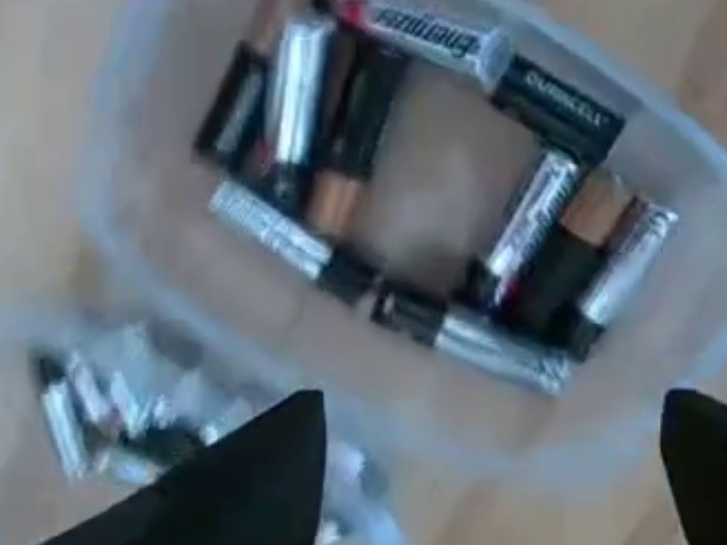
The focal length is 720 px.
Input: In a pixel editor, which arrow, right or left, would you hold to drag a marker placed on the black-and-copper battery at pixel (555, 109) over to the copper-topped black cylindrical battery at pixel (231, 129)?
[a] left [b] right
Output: [a] left
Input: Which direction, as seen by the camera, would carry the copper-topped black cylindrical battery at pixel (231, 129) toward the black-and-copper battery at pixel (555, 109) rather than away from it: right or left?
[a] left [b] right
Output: [b] right
